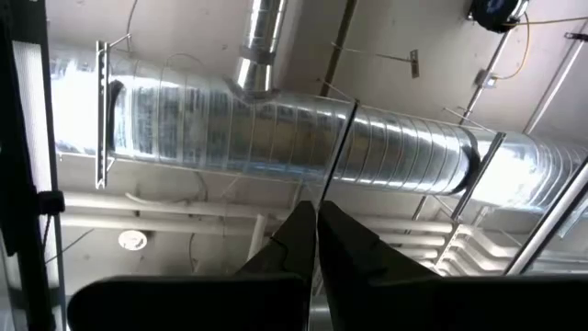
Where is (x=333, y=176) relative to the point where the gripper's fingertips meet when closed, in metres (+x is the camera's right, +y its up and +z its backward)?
(0.301, -0.071, -2.046)

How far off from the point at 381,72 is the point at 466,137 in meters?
0.837

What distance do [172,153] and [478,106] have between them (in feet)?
8.848

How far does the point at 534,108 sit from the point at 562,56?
498mm

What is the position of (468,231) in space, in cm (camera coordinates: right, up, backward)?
(192.8, -73.5, -321.0)

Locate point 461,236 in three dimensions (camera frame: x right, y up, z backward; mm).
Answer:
(1877, -803, -3244)

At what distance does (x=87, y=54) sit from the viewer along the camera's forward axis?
1543 millimetres

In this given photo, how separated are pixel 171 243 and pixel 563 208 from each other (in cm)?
301.0

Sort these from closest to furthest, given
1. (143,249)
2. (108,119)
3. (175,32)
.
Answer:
1. (108,119)
2. (175,32)
3. (143,249)

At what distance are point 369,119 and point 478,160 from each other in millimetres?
978

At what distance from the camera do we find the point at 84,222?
225.9cm

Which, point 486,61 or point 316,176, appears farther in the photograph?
point 486,61

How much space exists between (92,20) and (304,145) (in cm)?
153.7

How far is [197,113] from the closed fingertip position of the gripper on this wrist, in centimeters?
165.3

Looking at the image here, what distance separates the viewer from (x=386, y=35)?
228.8cm

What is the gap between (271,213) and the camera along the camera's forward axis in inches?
97.86

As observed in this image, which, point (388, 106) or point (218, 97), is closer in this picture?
point (218, 97)

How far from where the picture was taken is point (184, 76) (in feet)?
5.558

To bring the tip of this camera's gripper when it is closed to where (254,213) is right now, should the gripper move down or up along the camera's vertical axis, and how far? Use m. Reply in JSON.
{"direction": "down", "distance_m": 0.396}

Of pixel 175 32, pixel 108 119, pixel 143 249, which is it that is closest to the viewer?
pixel 108 119

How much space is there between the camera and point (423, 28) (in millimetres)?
2333

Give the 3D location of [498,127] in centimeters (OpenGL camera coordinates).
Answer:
(205.4, 35.8, -291.4)

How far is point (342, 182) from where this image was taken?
88.07 inches

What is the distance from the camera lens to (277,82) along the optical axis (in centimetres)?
224.7

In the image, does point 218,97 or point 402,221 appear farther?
point 402,221

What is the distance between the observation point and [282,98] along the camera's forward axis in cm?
185.6

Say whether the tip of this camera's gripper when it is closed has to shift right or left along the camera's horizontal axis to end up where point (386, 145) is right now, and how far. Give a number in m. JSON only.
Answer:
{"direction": "right", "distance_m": 0.662}
